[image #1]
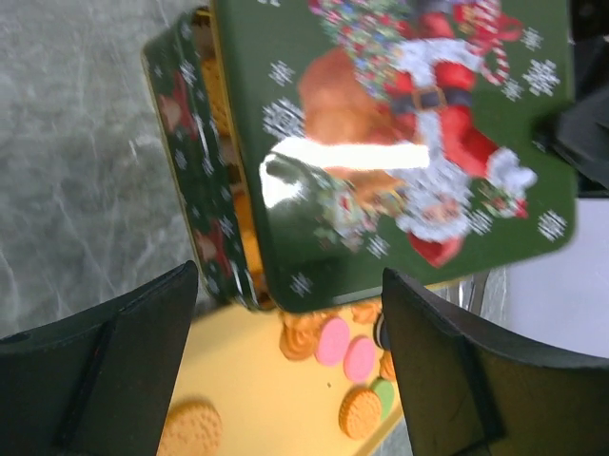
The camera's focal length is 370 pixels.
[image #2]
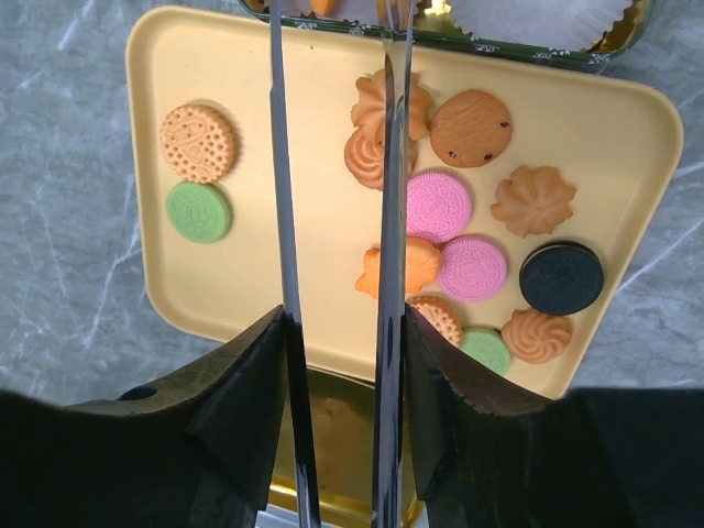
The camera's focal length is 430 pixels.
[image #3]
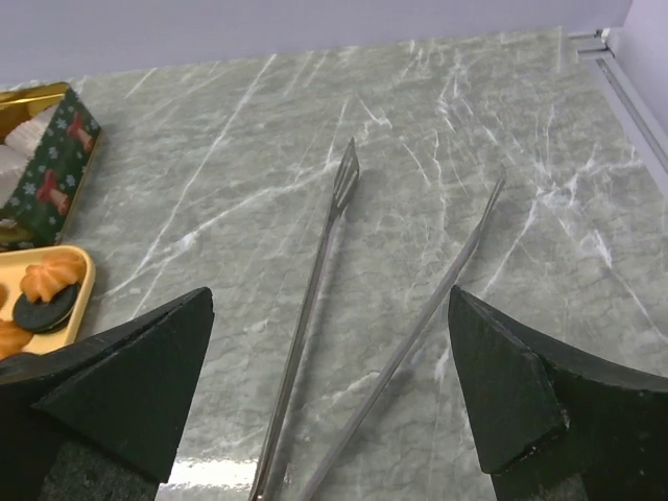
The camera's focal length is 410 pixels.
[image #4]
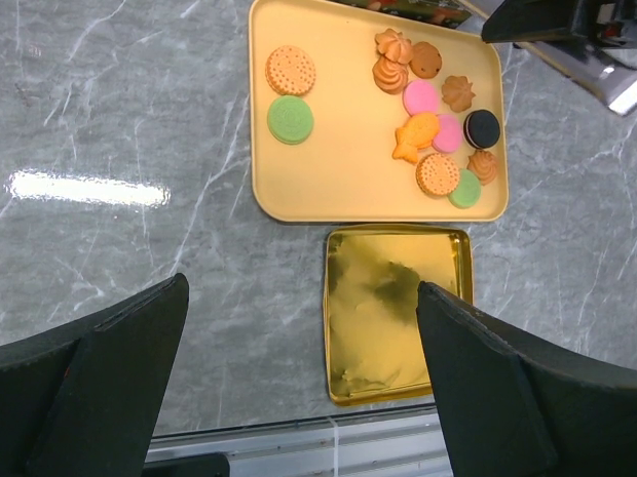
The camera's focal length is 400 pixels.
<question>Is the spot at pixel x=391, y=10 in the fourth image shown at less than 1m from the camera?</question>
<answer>yes</answer>
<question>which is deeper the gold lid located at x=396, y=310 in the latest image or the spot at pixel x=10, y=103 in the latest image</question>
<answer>the gold lid located at x=396, y=310 in the latest image</answer>
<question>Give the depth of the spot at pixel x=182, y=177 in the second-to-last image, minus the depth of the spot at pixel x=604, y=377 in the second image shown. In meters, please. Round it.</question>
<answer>0.08m</answer>
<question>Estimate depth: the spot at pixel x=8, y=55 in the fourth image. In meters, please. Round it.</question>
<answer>0.31m</answer>
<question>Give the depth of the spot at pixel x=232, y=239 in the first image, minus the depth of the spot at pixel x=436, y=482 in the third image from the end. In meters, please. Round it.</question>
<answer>0.13m</answer>
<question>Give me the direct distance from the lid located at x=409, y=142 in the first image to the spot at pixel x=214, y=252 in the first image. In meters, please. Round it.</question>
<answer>0.13m</answer>
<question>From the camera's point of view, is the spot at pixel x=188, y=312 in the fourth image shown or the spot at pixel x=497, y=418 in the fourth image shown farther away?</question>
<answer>the spot at pixel x=188, y=312 in the fourth image shown</answer>
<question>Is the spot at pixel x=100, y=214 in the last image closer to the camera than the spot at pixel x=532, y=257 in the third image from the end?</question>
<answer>no</answer>
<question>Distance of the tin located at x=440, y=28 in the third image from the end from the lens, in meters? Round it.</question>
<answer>0.20m</answer>
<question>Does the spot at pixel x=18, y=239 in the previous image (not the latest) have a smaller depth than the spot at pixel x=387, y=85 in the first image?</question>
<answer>no</answer>
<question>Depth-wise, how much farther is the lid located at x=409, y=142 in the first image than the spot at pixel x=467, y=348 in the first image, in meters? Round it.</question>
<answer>0.10m</answer>
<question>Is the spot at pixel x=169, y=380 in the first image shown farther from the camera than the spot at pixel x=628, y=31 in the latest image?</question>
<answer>no</answer>
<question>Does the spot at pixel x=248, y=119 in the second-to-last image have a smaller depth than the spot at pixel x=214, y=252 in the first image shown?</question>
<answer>no</answer>
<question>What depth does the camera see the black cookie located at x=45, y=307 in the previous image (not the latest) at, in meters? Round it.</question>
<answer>0.29m</answer>
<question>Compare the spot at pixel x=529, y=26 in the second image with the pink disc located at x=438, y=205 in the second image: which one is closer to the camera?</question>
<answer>the spot at pixel x=529, y=26 in the second image</answer>
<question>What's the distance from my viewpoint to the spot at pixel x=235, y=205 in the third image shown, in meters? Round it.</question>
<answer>0.35m</answer>
